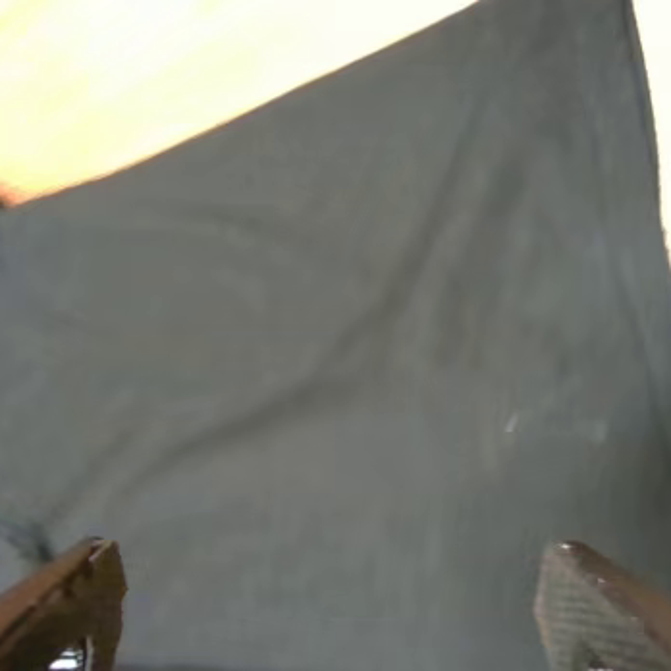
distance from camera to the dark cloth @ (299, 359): 12.0 inches.
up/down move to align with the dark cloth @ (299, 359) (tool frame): Down 2.5 inches.
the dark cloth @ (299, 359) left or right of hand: Left.
